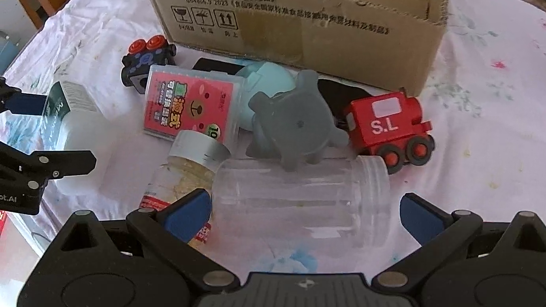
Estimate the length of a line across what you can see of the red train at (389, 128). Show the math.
True size ≈ 4.8 cm
Edges: (383, 94), (398, 170)
Size in the image = √((398 - 383)² + (170 - 94)²) = 77 px
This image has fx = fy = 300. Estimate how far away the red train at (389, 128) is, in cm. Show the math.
Depth = focal length · true size / size in the image = 300 · 4.8 / 77 = 18.7 cm
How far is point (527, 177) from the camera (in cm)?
18.5
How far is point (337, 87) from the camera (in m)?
0.222
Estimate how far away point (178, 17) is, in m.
0.236
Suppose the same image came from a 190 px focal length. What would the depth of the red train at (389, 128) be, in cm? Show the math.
Depth = focal length · true size / size in the image = 190 · 4.8 / 77 = 11.8 cm
